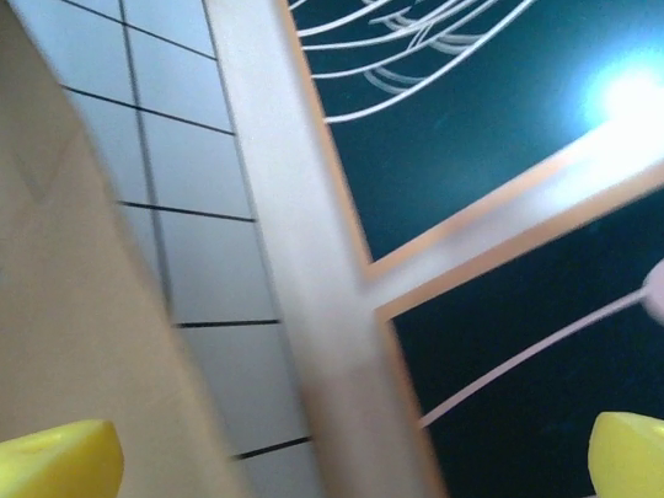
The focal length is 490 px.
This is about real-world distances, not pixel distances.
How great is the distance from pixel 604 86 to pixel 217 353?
0.305 meters

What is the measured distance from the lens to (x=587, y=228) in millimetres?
252

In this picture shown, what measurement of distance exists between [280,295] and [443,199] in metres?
0.174

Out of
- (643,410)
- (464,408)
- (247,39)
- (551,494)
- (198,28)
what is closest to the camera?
(643,410)

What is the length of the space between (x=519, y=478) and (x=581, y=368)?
7.3 cm

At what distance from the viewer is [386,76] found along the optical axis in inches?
14.20

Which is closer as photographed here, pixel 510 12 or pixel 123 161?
pixel 510 12

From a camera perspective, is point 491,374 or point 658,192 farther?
point 491,374

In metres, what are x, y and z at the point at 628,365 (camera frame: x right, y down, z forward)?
(0.146, 0.057, 0.233)

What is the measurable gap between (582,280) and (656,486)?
0.650 ft

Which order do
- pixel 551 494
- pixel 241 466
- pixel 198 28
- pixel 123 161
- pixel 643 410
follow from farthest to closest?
pixel 198 28 > pixel 123 161 > pixel 241 466 > pixel 551 494 > pixel 643 410

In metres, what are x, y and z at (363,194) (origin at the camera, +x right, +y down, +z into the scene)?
(0.024, -0.040, 0.366)

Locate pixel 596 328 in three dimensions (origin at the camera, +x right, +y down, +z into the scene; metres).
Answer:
(0.136, 0.041, 0.244)

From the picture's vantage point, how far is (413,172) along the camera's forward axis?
33.6 cm

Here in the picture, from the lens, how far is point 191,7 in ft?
1.784

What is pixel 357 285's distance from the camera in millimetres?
362

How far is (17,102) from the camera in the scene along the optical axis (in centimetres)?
16.1

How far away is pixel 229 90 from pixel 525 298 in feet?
1.232

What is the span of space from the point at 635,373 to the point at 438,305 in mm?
116

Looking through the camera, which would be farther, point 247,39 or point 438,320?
point 247,39

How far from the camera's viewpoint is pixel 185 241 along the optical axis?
0.394 meters

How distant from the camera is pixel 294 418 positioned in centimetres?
38.5

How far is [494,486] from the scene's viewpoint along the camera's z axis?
0.903 ft
